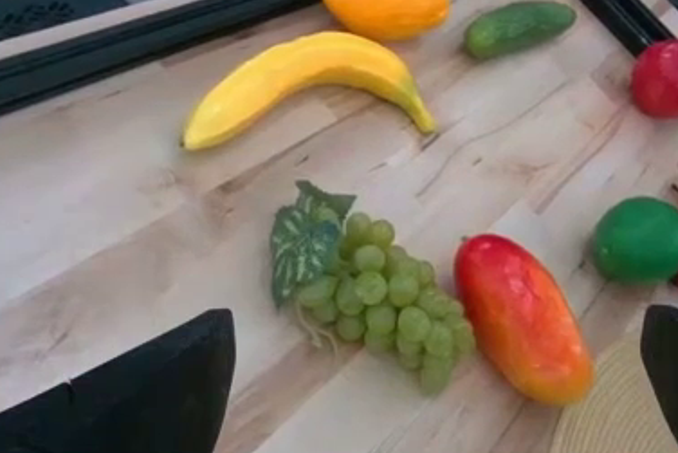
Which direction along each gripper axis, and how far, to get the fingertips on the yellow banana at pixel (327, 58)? 5.2 cm left, then 3.1 cm up, then 32.8 cm forward
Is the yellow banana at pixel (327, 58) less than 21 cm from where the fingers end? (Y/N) N
